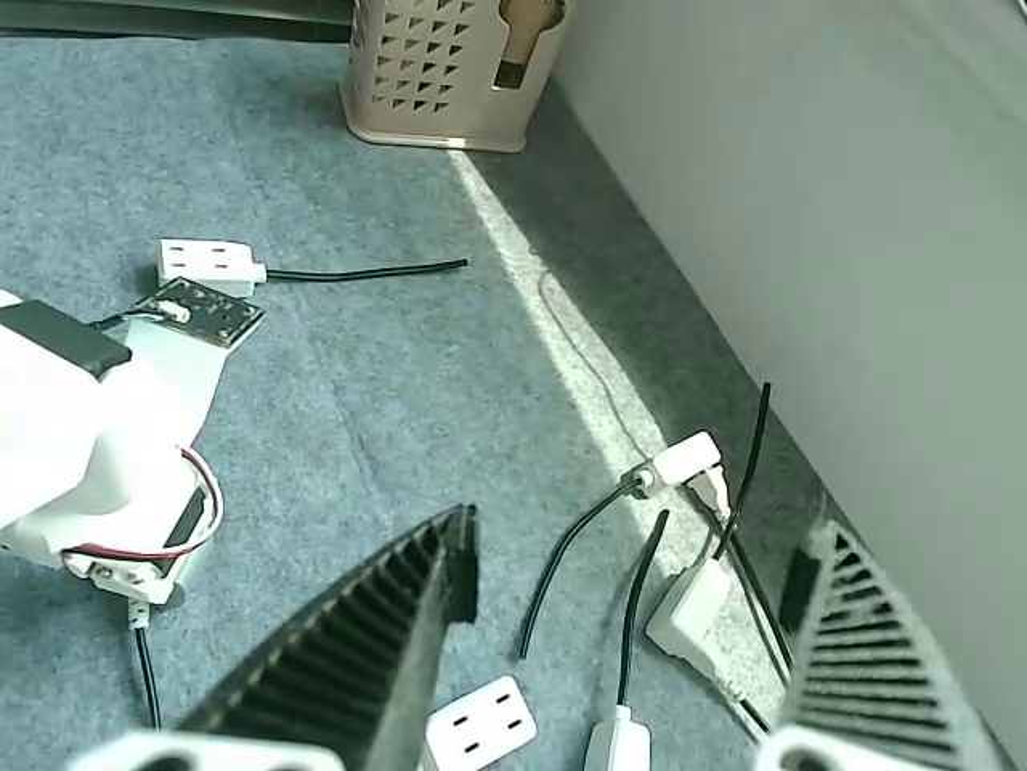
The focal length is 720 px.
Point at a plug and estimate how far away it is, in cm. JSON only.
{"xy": [620, 746], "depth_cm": 32.9}
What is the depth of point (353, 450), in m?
0.393
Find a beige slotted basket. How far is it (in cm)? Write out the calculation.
Position in the image: (450, 71)
Edges: (345, 76), (549, 76)
Span in the image = 549 - 345 = 204 px
True span: about 14.4 cm
Depth = focal length * true span / span in the image = 720 * 14.4 / 204 = 50.8 cm
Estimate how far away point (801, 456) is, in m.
0.503
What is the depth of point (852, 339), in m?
0.457
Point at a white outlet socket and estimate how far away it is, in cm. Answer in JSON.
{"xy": [483, 723], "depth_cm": 32.0}
